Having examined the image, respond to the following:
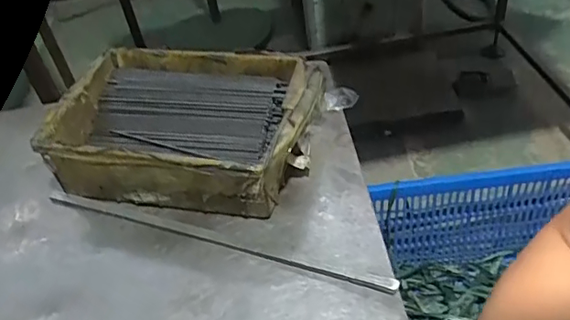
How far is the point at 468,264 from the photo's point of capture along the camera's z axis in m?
1.234

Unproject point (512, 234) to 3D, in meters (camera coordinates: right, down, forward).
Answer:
(0.513, 0.168, 1.195)

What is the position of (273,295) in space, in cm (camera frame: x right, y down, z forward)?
(-1.0, 11.6, 46.2)

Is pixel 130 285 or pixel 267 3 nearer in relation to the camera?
pixel 130 285

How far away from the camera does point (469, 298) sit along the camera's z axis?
115.9 centimetres

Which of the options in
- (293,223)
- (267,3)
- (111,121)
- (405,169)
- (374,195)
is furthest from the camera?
(267,3)

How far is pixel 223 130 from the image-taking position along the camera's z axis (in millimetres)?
580

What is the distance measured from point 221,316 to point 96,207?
0.639ft

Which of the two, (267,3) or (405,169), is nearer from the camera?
(405,169)

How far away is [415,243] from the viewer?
1.207m

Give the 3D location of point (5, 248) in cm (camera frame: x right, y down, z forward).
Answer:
(-26.9, 8.5, 52.9)

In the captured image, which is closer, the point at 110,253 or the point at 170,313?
the point at 170,313

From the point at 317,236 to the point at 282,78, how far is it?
190 mm

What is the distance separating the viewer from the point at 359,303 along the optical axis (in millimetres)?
448

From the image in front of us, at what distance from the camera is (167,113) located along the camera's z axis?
61.1 cm

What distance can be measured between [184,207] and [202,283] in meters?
0.089

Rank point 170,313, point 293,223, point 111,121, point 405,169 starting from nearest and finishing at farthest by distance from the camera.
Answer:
point 170,313 → point 293,223 → point 111,121 → point 405,169

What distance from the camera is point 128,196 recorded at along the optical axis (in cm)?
54.7

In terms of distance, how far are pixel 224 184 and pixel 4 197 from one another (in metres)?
0.263

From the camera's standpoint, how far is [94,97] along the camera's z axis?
0.611m

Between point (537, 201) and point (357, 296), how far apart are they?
2.861ft

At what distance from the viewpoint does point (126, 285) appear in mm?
484

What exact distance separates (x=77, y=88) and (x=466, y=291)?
0.939 m
